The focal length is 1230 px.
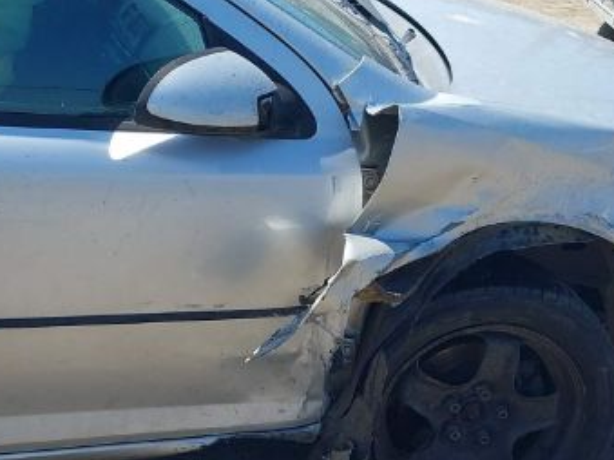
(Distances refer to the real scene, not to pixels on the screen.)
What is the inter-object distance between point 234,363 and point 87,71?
2.45 feet

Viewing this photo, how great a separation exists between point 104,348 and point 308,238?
1.68 feet

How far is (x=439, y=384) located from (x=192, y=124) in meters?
0.99

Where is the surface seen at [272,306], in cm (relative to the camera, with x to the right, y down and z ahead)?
(-8, 17, 281)

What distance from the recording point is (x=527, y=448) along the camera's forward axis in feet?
10.9

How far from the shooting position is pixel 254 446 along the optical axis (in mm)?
3513

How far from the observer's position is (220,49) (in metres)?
2.69

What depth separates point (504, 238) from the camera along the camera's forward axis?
2.95 m

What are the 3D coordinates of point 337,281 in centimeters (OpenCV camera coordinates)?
(6, 11, 276)

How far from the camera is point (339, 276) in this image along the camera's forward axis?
2754 millimetres

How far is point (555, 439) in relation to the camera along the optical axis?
3262mm

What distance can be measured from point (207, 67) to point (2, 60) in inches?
18.0

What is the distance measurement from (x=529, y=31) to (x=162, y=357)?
5.48 ft

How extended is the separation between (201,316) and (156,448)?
0.36 meters

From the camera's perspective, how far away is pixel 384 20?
3.53m

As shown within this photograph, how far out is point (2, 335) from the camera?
263 centimetres

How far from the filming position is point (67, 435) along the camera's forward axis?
2812 mm

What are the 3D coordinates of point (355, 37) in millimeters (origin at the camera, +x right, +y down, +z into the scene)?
(123, -485, 3105)
